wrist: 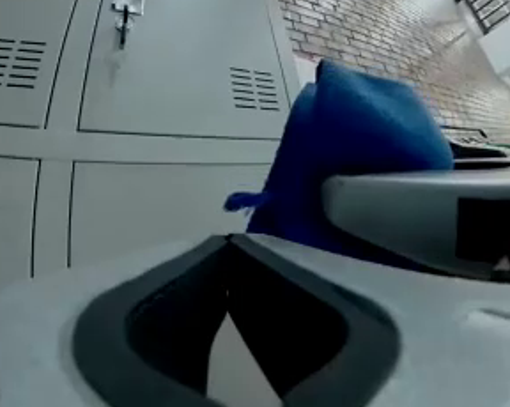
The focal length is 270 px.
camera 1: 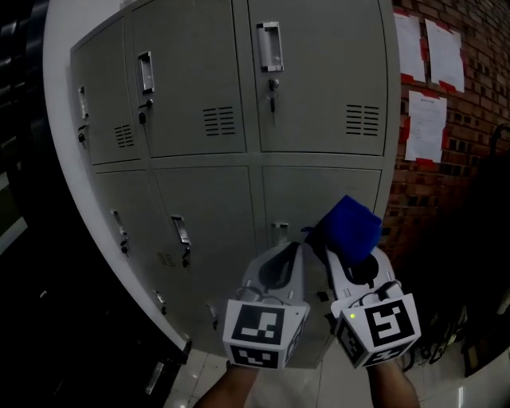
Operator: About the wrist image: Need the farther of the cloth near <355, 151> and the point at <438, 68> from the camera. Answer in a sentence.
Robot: The farther one is the point at <438, 68>.
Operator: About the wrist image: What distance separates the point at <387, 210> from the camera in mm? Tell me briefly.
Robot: 94mm or so.
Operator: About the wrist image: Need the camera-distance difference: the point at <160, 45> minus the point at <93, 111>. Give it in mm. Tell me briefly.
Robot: Around 40mm deeper.
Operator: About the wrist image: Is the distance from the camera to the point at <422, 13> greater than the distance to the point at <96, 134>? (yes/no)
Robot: Yes.
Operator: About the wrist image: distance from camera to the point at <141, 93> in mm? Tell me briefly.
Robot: Roughly 251mm.
